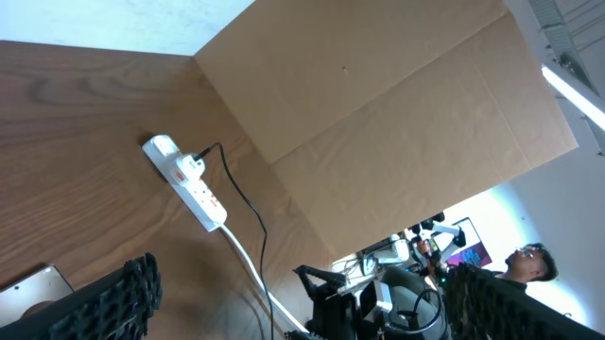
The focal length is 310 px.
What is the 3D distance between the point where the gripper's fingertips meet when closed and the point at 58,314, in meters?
0.060

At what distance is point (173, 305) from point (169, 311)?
0.011m

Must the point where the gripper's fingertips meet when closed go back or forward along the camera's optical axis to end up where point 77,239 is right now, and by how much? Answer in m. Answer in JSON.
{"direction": "forward", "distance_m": 0.288}

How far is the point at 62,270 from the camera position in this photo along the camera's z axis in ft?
1.153

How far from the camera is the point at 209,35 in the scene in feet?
2.857

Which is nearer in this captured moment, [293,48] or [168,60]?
[168,60]

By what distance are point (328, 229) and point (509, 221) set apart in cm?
319.8

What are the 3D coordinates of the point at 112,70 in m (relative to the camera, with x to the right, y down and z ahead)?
(-0.378, -0.198, 0.601)

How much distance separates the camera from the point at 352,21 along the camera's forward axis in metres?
0.819

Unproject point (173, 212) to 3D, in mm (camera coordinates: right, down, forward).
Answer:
(-233, 76, 544)

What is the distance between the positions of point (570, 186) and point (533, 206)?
1.250 ft

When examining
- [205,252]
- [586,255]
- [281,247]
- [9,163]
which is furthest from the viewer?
[586,255]

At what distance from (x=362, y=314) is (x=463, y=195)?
0.651m

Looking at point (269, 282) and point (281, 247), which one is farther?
point (281, 247)

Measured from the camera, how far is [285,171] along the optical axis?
1.006m

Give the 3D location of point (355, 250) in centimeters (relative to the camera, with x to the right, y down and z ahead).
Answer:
(17.5, 27.3, 104.6)

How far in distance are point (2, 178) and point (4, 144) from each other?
0.159 feet

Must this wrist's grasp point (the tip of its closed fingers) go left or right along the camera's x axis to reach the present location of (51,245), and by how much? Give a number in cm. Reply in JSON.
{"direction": "left", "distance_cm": 29.5}

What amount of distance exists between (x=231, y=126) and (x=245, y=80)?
0.145 m

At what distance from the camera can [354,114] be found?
90.0 centimetres

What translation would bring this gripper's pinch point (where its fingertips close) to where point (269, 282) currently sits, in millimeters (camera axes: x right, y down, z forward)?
(-77, 217, 590)

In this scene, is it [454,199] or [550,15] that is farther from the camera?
[550,15]

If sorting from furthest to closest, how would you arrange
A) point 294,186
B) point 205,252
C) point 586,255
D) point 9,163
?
point 586,255 → point 294,186 → point 205,252 → point 9,163

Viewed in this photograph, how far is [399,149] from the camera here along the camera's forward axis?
2.970ft

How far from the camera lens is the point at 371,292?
1.348 ft

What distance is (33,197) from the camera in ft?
1.194

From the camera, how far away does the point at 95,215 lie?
16.44 inches
